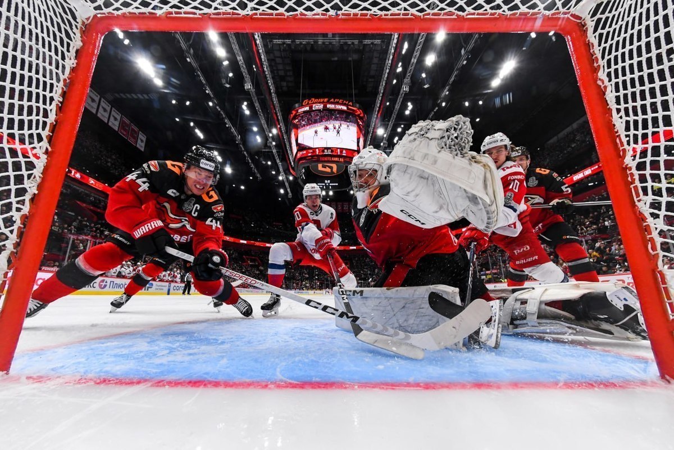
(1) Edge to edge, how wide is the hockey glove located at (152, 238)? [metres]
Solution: 0.23 m
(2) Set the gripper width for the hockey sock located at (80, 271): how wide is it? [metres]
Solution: 0.16 m
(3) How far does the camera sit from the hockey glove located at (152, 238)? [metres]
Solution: 2.09 m
